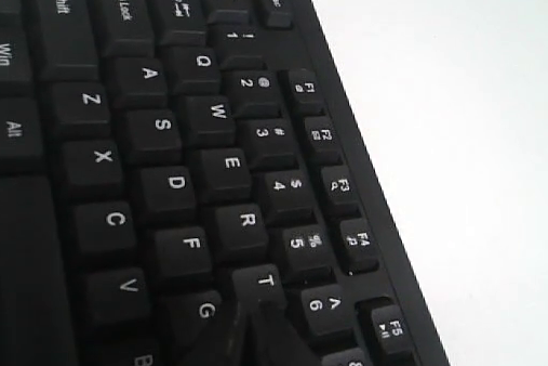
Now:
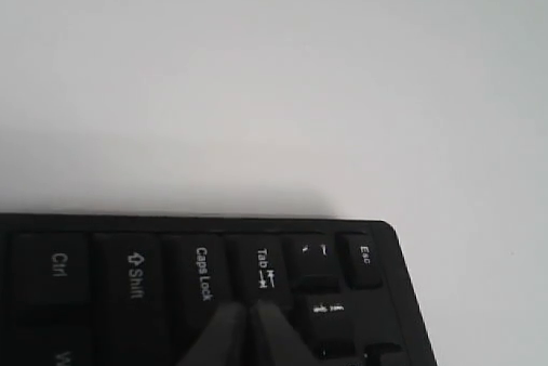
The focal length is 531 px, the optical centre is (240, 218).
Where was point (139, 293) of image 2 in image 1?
[65, 10]
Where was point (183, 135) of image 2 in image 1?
out of view
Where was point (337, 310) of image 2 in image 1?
[249, 38]
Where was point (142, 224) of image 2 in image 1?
out of view
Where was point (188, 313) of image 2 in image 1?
[110, 27]
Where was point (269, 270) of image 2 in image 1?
[184, 4]
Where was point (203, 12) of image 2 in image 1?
out of view
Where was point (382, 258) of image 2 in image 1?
[294, 9]
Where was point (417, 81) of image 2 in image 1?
out of view
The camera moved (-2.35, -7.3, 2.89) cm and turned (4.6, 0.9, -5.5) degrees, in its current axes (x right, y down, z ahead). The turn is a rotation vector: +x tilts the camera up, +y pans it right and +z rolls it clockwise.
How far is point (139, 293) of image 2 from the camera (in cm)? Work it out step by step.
In image 1: (65, 10)
Lens distortion: small
Corrected for the turn = (65, 10) rotated by (-4.6, -0.9, 5.5) degrees = (79, 41)
Parallax in y = 41 − 293 = -252 px
Pixels from centre = 41 − 218 = -177 px
Depth = (focal length × move down − pixels from centre × move ahead) ÷ parallax = (531 × (-7.3) − (-177) × 2.89) ÷ (-252) = (-3876.3 − (-511.53)) ÷ (-252) = -3364.77 ÷ (-252) = 13.4 cm
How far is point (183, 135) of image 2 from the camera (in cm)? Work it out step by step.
In image 1: out of view, so can't triangulate
Estimated depth ≈ 18.5 cm
